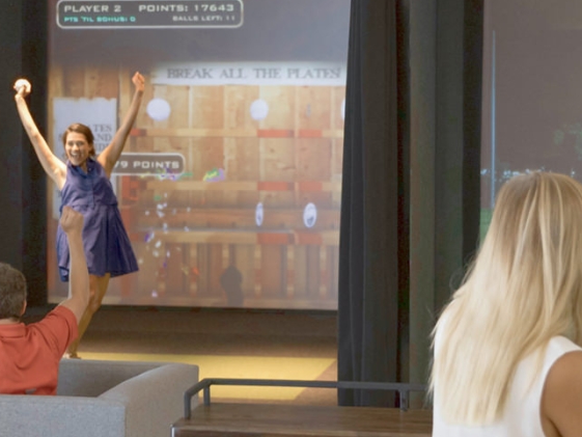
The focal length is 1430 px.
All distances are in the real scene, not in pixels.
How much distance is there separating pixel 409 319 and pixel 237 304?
507 centimetres

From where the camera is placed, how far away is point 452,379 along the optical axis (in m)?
2.11

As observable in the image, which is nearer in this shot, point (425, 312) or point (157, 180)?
point (425, 312)

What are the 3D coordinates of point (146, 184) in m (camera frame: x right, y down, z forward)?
(-1.03, -0.24, 10.32)

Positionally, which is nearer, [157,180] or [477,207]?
[477,207]

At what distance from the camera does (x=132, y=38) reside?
10.2 metres

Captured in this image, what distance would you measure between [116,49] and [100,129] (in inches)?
22.7

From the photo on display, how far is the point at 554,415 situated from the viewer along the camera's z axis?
6.67ft

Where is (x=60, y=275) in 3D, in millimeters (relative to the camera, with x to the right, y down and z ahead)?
(-1544, 385, 9629)

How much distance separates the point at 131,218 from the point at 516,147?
474 cm

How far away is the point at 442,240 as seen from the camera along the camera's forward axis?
228 inches

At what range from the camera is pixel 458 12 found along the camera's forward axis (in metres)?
5.79

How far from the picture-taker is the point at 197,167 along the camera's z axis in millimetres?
10269

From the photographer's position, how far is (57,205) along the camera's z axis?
9.59 metres

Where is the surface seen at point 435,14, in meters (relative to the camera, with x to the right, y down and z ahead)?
(0.56, -0.80, 5.63)

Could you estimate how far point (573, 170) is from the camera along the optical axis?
6157mm

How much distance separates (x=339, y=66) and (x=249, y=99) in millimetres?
680

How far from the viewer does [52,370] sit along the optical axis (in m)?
4.36

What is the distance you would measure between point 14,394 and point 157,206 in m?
6.10

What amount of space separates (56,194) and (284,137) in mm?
1649
